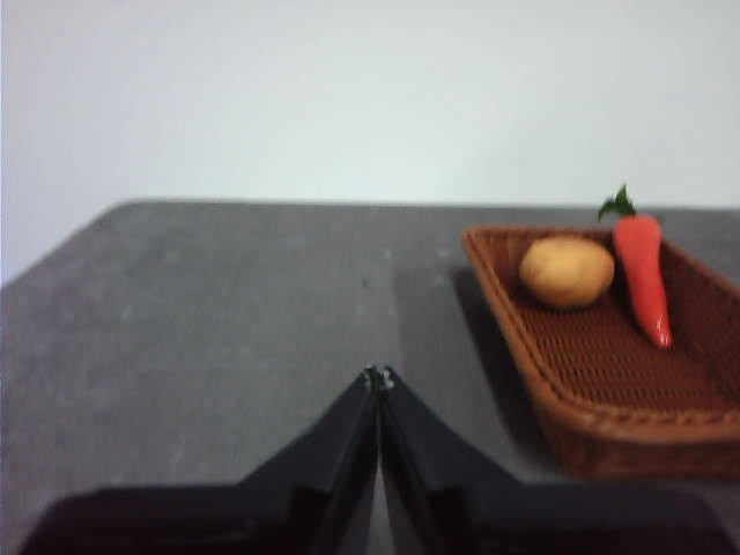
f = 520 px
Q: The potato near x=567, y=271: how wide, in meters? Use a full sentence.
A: Edge to edge, the potato near x=567, y=271 spans 0.078 meters.
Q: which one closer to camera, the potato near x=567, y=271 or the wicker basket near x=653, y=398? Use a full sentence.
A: Of the potato near x=567, y=271 and the wicker basket near x=653, y=398, the camera is closer to the wicker basket.
